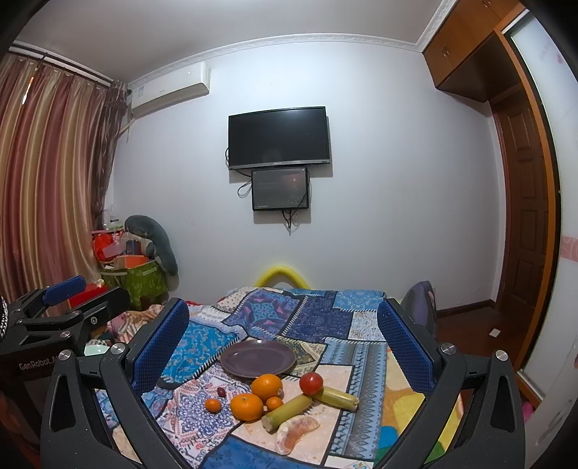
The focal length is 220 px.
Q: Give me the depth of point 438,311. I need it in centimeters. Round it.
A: 152 cm
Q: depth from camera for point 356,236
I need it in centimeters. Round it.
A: 155 cm
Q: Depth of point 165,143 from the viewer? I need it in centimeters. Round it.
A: 165 cm
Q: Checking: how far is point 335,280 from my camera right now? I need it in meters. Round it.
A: 1.61 m
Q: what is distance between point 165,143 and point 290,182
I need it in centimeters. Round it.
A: 120 cm
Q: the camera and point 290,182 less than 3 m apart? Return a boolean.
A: true
